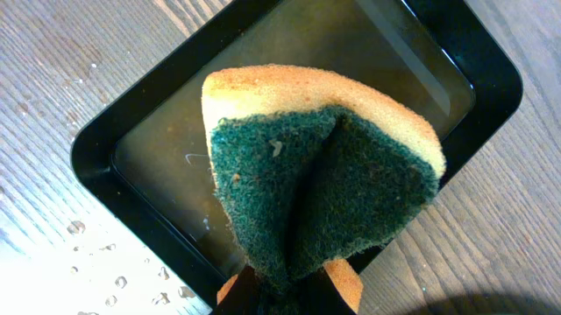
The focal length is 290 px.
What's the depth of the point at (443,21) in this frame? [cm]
About 21.9 cm.

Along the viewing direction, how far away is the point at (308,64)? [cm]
About 22.1 cm.

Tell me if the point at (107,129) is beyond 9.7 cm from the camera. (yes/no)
Yes.

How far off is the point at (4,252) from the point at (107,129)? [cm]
About 11.8 cm.

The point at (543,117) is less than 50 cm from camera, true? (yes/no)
Yes.

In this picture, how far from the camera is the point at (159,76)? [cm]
About 17.7 cm.

